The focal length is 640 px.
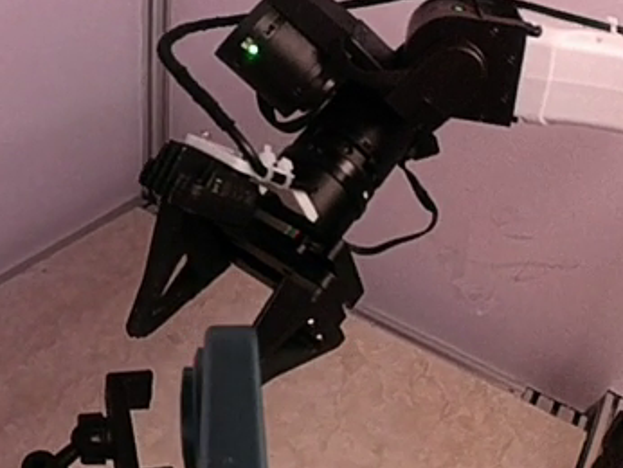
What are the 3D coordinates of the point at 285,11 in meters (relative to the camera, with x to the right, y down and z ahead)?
(-0.012, -0.122, 0.336)

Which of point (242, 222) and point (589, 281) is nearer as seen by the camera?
point (242, 222)

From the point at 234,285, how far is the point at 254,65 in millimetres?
503

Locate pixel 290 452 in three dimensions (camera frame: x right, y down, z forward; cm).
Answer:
(-1.8, 21.8, 61.0)

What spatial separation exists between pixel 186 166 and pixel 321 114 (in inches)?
4.88

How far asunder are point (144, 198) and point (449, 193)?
482 mm

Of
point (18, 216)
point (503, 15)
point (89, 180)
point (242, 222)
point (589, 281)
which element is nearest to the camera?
point (242, 222)

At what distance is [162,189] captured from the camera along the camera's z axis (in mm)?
265

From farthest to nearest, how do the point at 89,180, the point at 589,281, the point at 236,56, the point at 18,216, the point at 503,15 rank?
the point at 89,180 → the point at 18,216 → the point at 589,281 → the point at 236,56 → the point at 503,15

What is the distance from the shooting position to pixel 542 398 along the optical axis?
741mm

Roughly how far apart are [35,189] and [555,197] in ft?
2.132

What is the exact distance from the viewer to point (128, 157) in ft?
3.053

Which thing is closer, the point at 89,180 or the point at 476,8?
the point at 476,8

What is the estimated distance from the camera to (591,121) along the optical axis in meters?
0.326

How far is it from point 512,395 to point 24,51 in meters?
0.715

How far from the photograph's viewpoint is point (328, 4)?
1.112ft

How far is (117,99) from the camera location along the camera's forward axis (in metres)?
0.862

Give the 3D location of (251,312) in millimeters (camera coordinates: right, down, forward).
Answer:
(-74, 97, 780)

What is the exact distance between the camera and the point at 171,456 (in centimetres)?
57.9

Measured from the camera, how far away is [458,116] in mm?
330

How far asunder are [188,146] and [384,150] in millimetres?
134

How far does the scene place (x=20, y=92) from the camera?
70.6 centimetres

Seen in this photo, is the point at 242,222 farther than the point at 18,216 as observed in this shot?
No
